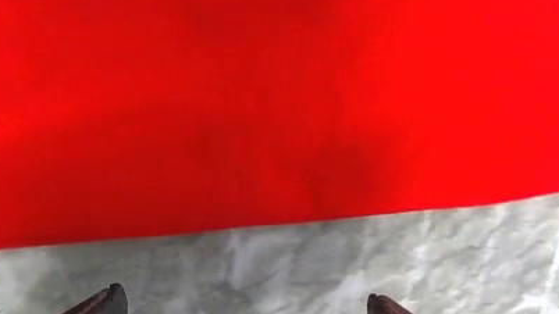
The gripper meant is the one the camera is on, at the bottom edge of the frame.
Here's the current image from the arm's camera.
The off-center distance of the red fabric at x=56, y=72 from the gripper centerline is 45mm to the left.
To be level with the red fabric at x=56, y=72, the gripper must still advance 32mm.
